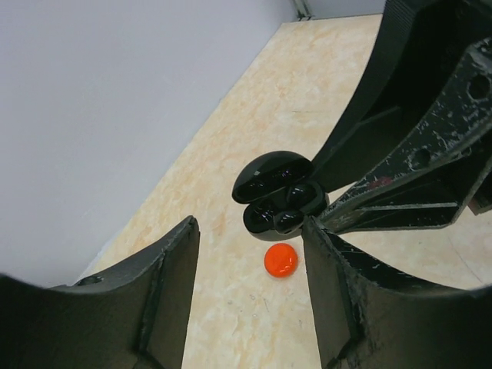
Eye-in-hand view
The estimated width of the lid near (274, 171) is 0.020 meters.
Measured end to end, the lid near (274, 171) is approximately 0.042 meters.
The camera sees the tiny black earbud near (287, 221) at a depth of 0.158 meters.
